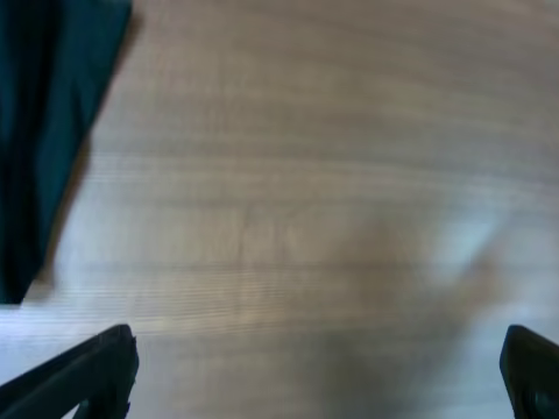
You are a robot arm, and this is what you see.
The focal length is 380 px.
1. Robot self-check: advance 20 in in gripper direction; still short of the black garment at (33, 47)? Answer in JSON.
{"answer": false}
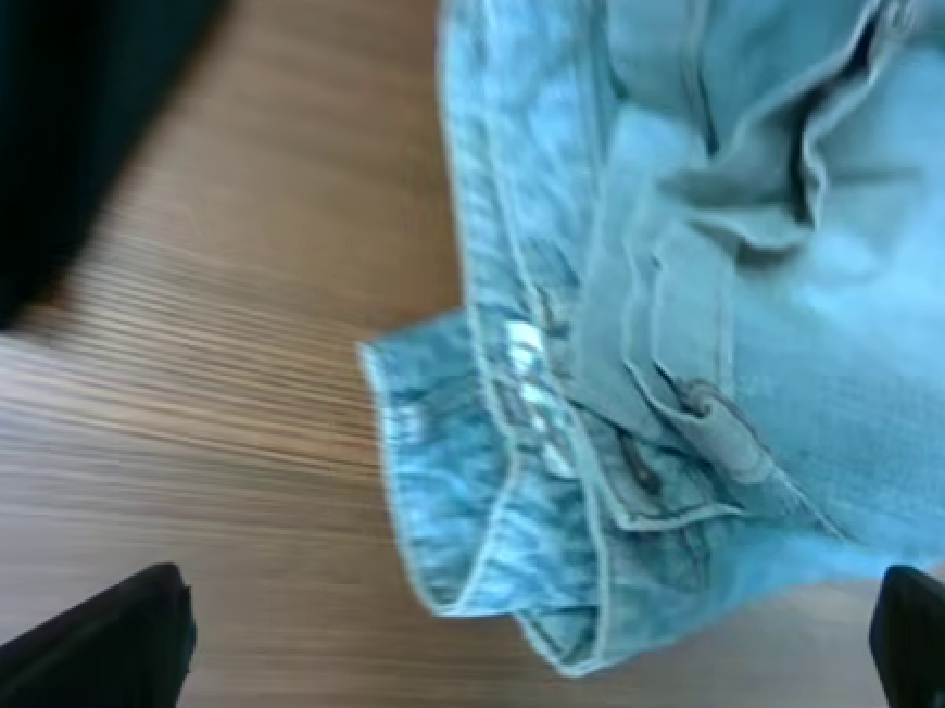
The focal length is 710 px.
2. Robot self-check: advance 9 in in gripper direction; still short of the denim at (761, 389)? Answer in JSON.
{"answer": false}
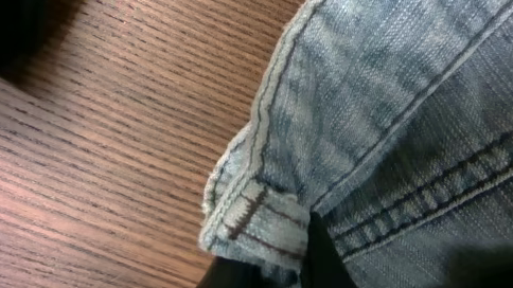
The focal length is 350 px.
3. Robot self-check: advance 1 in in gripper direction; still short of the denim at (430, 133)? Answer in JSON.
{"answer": false}
